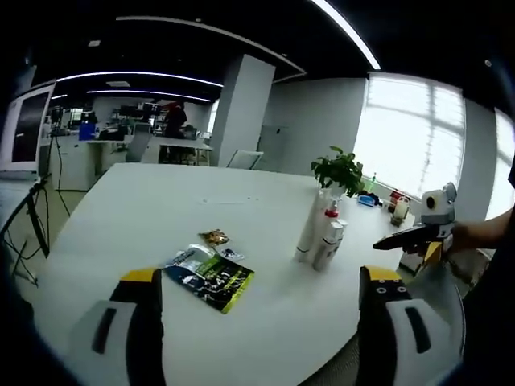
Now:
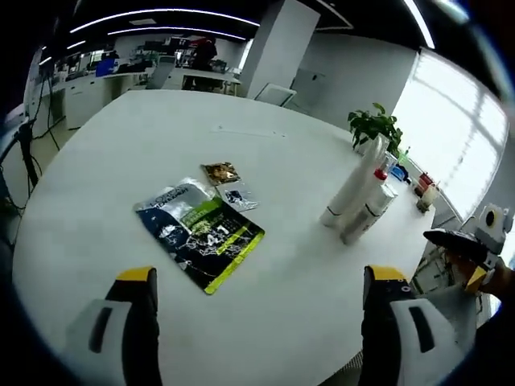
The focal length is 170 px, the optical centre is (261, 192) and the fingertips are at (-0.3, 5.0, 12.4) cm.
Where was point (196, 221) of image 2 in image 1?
[206, 271]
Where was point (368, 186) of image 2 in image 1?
[322, 225]
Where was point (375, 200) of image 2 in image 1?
[330, 233]
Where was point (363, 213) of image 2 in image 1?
[322, 245]
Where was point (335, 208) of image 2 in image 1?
[302, 247]
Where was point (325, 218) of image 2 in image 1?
[298, 255]
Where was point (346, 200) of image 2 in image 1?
[309, 239]
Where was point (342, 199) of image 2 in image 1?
[306, 239]
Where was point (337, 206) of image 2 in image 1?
[303, 245]
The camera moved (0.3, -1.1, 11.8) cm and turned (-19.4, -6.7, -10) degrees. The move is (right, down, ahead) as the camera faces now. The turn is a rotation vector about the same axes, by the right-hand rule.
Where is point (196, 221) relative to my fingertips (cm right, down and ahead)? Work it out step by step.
Same point in image 1: (206, 271)
Lens distortion: too large to triangulate
Estimated depth ~ 21.5 cm
Right of the camera ~ -8.6 cm
Down from the camera ~ 3.9 cm
Offset = (right, down, depth) - fingertips = (-8.6, 3.9, 21.5) - (-0.3, 5.0, 12.4) = (-8.3, -1.1, 9.1) cm
Would closing now pinch that exact spot? no
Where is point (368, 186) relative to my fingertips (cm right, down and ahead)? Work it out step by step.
Same point in image 1: (322, 225)
Lens distortion: too large to triangulate
Estimated depth ~ 26.6 cm
Right of the camera ~ 19.5 cm
Down from the camera ~ -1.0 cm
Offset = (right, down, depth) - fingertips = (19.5, -1.0, 26.6) - (-0.3, 5.0, 12.4) = (19.8, -6.0, 14.2) cm
Would closing now pinch that exact spot? no
